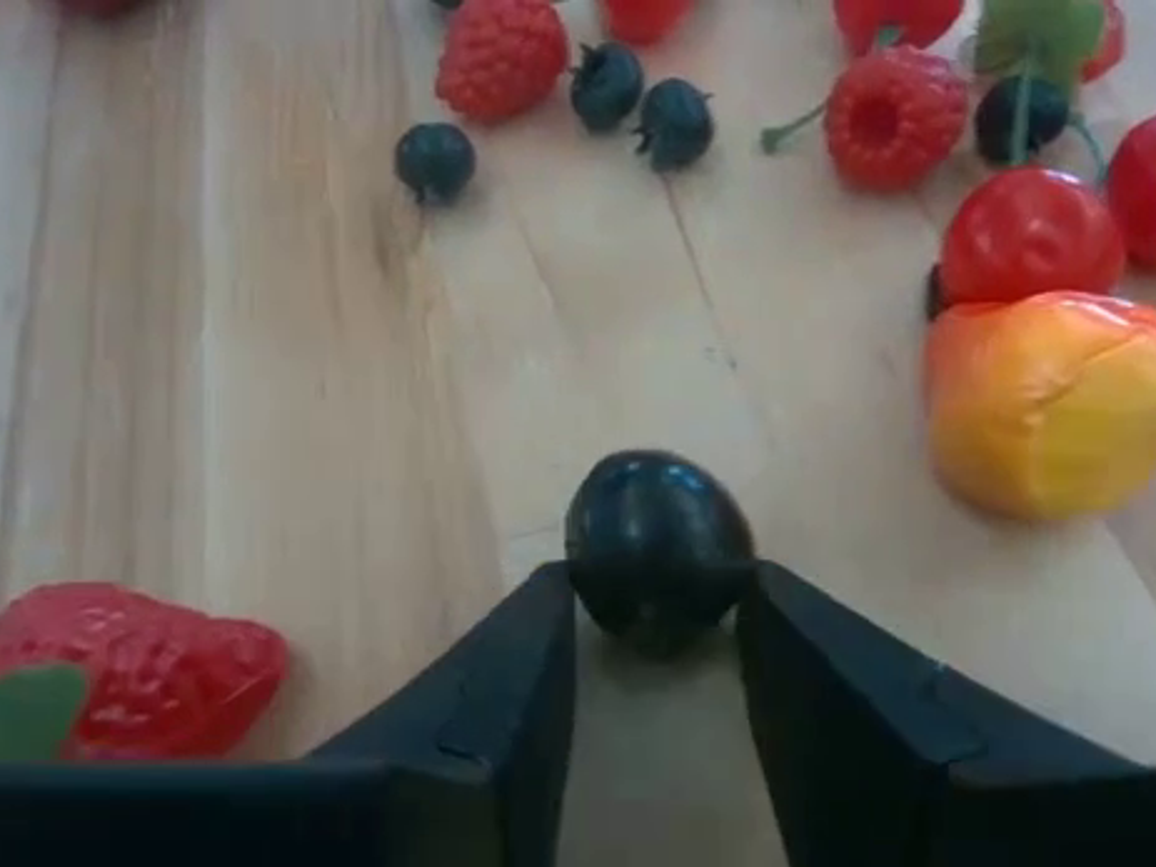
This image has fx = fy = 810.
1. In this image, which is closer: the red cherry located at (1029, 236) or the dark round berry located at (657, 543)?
Of the two, the red cherry located at (1029, 236) and the dark round berry located at (657, 543), the one nearest the camera is the dark round berry.
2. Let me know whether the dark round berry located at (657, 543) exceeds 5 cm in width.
nope
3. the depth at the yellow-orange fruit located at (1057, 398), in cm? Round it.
Judging by eye, the yellow-orange fruit located at (1057, 398) is 10 cm from the camera.
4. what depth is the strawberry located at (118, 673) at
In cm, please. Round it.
The depth at the strawberry located at (118, 673) is 9 cm.
